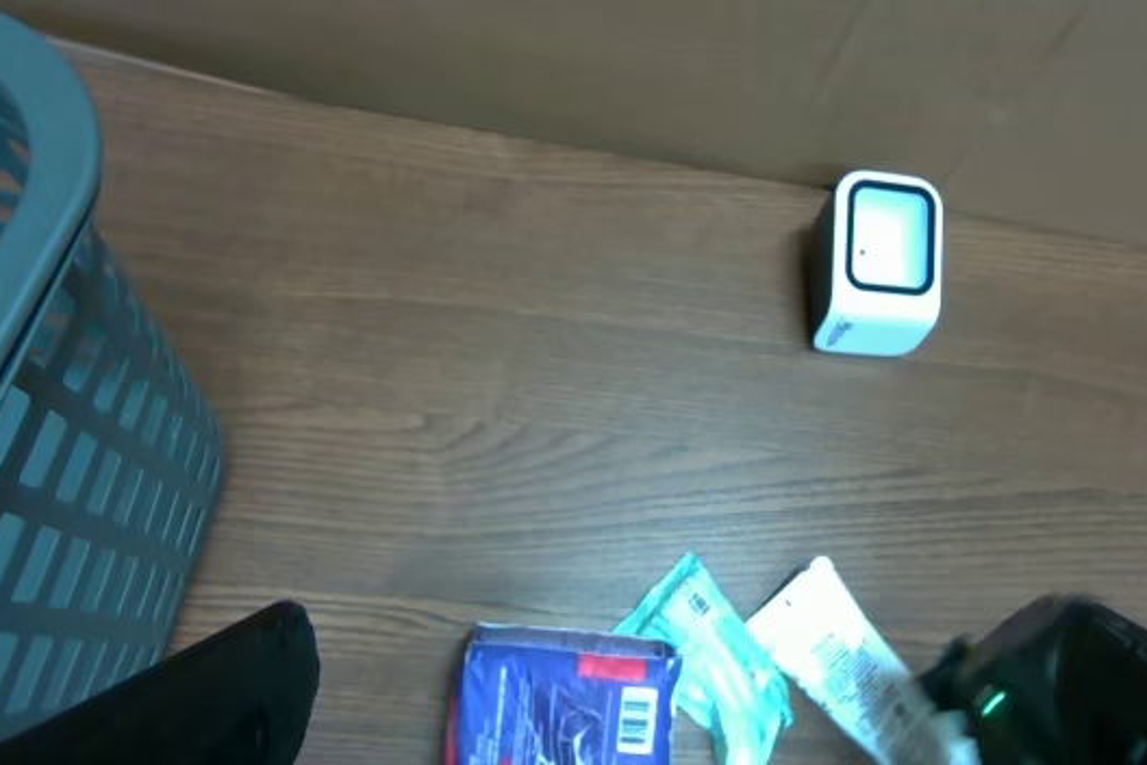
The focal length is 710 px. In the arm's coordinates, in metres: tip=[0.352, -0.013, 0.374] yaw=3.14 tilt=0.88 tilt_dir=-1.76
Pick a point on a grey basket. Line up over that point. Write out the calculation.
Grey basket: at (98, 433)
Spot straight below the gripper: (540, 682)
Offset right in the picture ≈ -0.192 m
Offset up in the picture ≈ 0.090 m
Picture right, in the arm's axes = (cos(yaw), sin(yaw)) = (cos(3.14), sin(3.14)) = (-1.000, 0.002)
Picture up, in the arm's axes = (-sin(yaw), cos(yaw)) = (-0.002, -1.000)
Move = offset right × picture right + offset up × picture up = -0.192 × (-1.000, 0.002) + 0.090 × (-0.002, -1.000) = (0.192, -0.090) m
Target = tip + move = (0.352, -0.013) + (0.192, -0.090) = (0.544, -0.103) m
Distance to move = √(0.192² + (-0.090)²) = 0.212 m
Lined up to begin with (within 0.02 m)? 0.212 ≥ 0.02, so no
